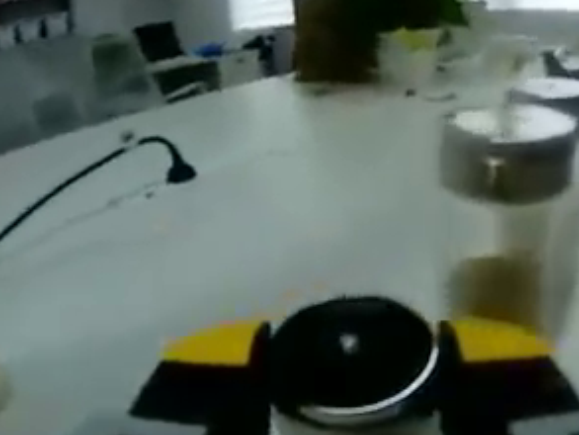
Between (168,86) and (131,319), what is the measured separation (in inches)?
116.08

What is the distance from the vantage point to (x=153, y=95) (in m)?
1.882

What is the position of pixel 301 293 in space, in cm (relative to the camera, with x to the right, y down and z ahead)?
(0.7, 5.1, 27.2)

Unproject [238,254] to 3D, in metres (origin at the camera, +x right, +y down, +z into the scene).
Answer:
(-0.041, 0.030, 0.328)

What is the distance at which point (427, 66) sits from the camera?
804mm

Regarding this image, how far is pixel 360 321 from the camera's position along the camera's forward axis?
115mm

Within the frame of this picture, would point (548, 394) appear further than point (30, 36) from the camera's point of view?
No

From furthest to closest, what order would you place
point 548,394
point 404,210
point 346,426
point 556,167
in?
point 404,210 → point 556,167 → point 346,426 → point 548,394

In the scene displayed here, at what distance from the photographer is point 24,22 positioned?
3.599 metres

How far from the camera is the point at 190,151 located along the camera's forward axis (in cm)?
61.9

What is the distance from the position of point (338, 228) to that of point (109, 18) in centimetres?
511.1

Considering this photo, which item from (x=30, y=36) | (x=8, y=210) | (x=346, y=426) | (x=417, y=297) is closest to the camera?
(x=346, y=426)

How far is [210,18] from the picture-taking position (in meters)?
4.257

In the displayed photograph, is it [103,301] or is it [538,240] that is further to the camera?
[103,301]

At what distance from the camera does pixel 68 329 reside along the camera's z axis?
25.5cm

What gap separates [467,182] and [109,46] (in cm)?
199.7

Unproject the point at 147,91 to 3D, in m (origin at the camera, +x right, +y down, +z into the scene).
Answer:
(-0.711, -0.578, 1.871)

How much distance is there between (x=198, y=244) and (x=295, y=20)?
91.6 centimetres

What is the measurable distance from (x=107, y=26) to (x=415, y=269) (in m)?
5.175

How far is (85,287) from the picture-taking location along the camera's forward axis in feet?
0.993

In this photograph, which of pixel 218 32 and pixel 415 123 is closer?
pixel 415 123

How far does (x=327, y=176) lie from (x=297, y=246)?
14.6 cm

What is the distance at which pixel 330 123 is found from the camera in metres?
0.663
